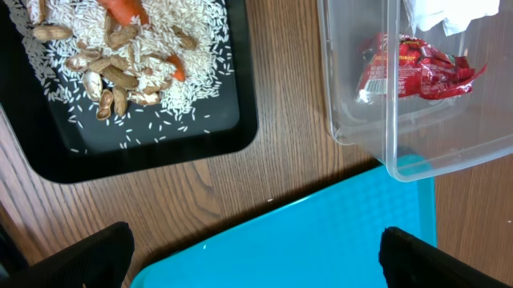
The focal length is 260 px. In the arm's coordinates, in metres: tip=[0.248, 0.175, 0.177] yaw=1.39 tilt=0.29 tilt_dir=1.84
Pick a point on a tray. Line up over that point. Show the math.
Tray: pixel (74, 154)
Where the gripper would land: (210, 120)
Error right in the image ≈ -0.129 m
Error up in the image ≈ -0.028 m
Image right, in the arm's axes = (cos(yaw), sin(yaw)) = (cos(1.39), sin(1.39)) = (0.180, 0.984)
Image up, in the arm's axes = (-sin(yaw), cos(yaw)) = (-0.984, 0.180)
Move = error right × image right + error up × image up = -0.129 × (0.180, 0.984) + (-0.028) × (-0.984, 0.180) = (0.004, -0.132) m
Target = tip + move = (0.248, 0.175) + (0.004, -0.132) = (0.252, 0.043) m
Distance to move = √(0.004² + (-0.132)²) = 0.132 m
Lined up before the move (within 0.02 m)? 0.132 ≥ 0.02, so no
